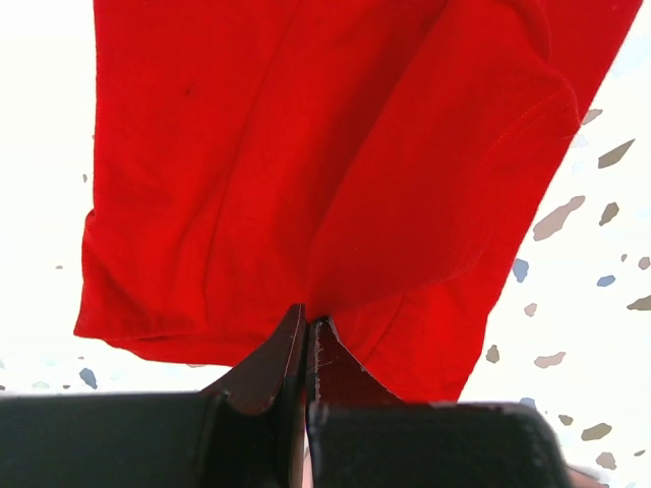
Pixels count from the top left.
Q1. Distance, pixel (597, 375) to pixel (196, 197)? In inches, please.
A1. 10.5

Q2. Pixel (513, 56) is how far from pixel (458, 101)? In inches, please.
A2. 1.1

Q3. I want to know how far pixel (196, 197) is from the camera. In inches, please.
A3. 8.0

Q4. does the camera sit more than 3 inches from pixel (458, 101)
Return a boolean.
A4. true

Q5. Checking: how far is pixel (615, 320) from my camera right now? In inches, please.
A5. 9.1

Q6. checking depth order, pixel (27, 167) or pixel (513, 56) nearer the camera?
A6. pixel (513, 56)

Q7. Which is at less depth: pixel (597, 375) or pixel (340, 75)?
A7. pixel (340, 75)

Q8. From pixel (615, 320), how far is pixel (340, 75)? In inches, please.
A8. 8.3

